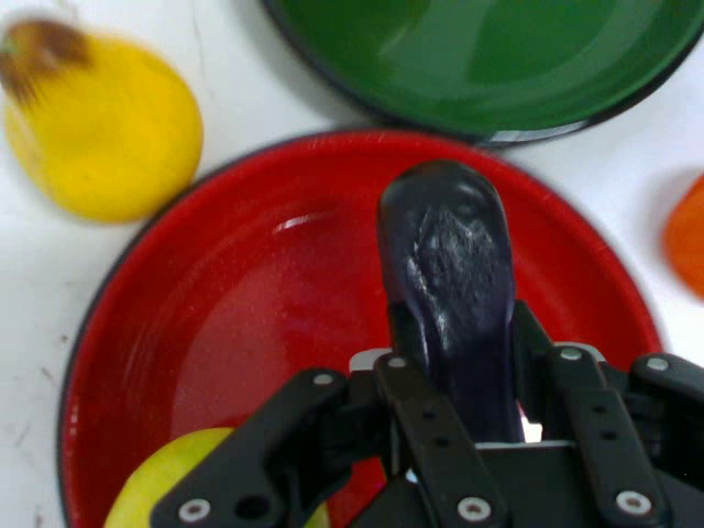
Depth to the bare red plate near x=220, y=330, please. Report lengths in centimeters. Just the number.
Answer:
28.1
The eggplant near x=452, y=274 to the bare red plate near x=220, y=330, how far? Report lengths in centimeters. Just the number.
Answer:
13.3
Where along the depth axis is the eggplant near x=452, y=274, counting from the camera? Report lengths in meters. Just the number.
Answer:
0.180
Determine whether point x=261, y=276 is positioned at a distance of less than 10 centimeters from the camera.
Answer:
No
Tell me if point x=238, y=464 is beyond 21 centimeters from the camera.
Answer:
No
